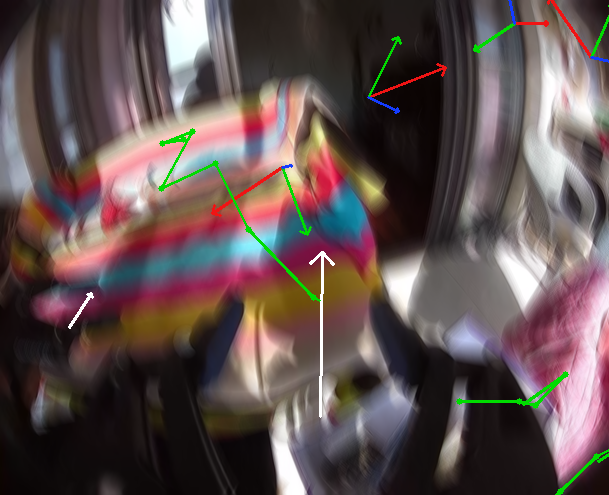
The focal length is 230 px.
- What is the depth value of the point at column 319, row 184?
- 30.9 centimetres
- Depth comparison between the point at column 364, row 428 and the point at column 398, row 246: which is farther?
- the point at column 398, row 246
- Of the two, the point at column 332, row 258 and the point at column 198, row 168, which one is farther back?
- the point at column 198, row 168
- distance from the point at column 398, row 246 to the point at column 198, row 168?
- 104.9 centimetres
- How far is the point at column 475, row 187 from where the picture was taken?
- 109.2 centimetres
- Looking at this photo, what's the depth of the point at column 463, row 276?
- 98.3 centimetres
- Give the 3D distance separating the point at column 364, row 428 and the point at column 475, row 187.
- 135.8 centimetres
